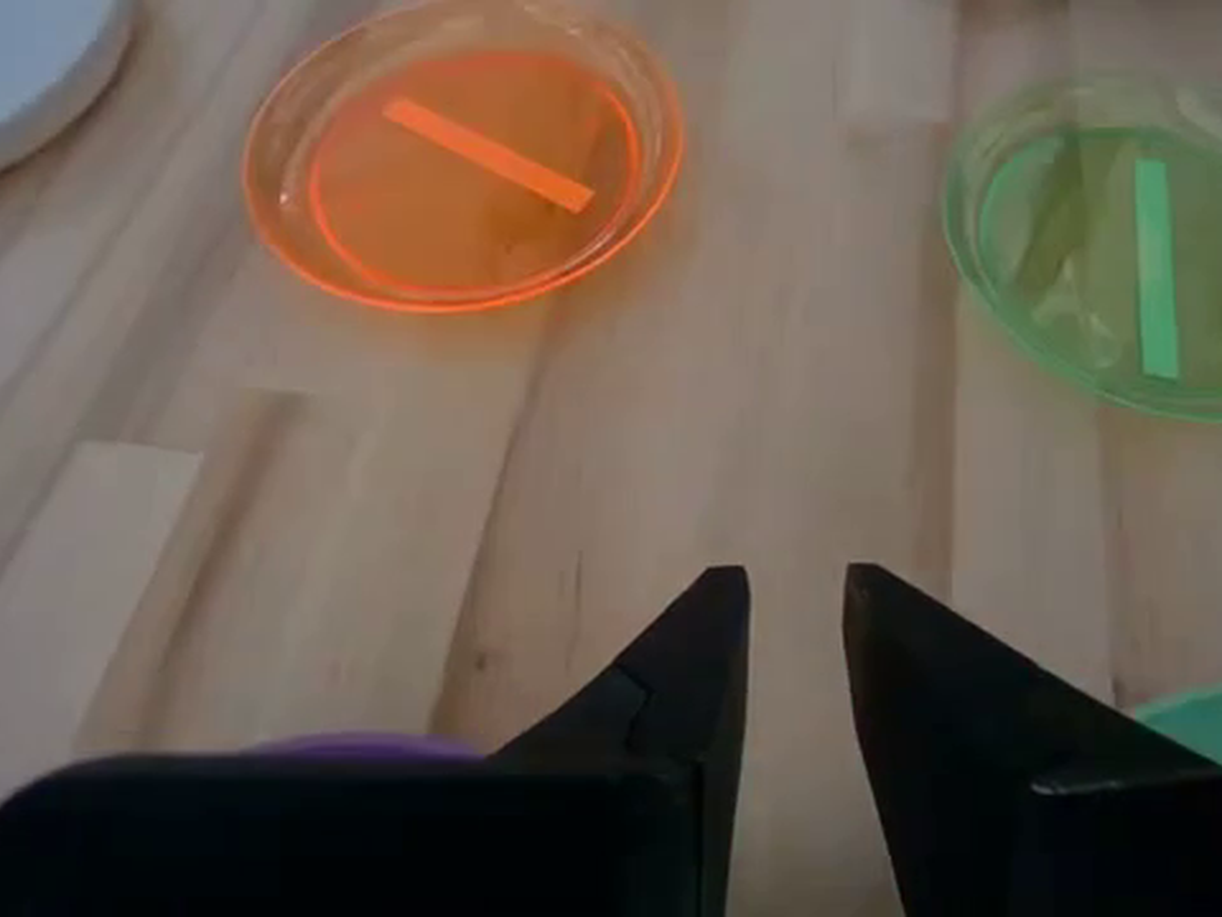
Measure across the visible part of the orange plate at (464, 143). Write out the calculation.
Real size ~ 16.6 cm
Edges: (245, 156), (678, 156)
Apparent size = 678 - 245 = 433 px
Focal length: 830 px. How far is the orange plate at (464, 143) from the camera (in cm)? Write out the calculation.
Distance from the camera = focal length * real size / apparent size = 830 * 16.6 / 433 = 31.8 cm
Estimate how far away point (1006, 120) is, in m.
0.333
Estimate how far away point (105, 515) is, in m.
0.250
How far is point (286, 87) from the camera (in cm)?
33.2
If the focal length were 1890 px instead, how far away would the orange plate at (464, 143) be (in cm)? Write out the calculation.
Distance from the camera = focal length * real size / apparent size = 1890 * 16.6 / 433 = 72.5 cm
